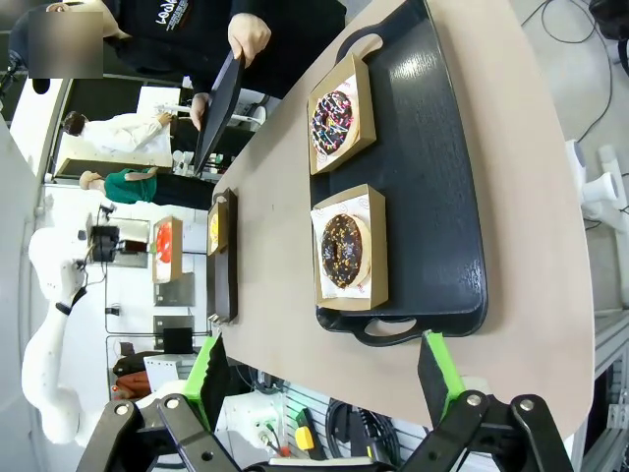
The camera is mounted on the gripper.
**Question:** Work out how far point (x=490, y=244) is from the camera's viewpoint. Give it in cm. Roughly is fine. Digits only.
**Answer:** 30

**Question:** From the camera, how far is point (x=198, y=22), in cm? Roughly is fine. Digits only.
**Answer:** 65

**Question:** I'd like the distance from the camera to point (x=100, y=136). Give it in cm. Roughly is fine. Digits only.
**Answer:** 209

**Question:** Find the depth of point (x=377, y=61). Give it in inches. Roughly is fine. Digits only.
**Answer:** 18

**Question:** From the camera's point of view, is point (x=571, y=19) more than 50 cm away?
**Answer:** Yes.

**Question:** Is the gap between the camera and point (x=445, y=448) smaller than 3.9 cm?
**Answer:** No.

